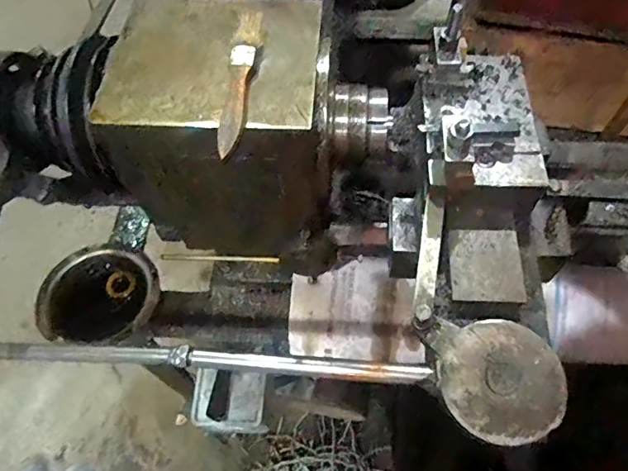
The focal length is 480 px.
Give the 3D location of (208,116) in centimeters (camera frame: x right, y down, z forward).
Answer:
(-7.9, -9.0, 37.0)

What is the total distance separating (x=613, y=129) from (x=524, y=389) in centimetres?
49.5

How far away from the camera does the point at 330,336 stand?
599 millimetres

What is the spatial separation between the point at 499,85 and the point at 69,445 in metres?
1.263

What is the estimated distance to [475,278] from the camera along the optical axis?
442 millimetres

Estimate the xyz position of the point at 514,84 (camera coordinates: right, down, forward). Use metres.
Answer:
(0.215, -0.162, 0.506)

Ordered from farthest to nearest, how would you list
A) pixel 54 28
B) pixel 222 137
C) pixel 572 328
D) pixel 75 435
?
1. pixel 54 28
2. pixel 75 435
3. pixel 572 328
4. pixel 222 137

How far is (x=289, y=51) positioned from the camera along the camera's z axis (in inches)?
15.83

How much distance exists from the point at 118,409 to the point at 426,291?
1111 mm

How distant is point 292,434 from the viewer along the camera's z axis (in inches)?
46.58

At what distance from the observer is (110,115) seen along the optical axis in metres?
0.378

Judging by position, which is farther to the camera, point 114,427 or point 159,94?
point 114,427

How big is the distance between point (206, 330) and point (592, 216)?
0.481m

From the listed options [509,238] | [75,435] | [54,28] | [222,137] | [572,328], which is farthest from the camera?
[54,28]

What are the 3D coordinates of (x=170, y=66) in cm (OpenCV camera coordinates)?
(-11.9, -14.1, 40.8)

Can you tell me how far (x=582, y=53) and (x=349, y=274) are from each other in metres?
0.411

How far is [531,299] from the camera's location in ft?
1.447

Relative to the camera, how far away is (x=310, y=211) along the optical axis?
0.469 m

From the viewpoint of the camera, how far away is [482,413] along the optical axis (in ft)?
1.235

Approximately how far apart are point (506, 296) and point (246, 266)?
1.055ft

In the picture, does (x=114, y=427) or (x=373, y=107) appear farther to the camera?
(x=114, y=427)

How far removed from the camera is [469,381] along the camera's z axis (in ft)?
1.279

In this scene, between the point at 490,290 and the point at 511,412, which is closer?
the point at 511,412
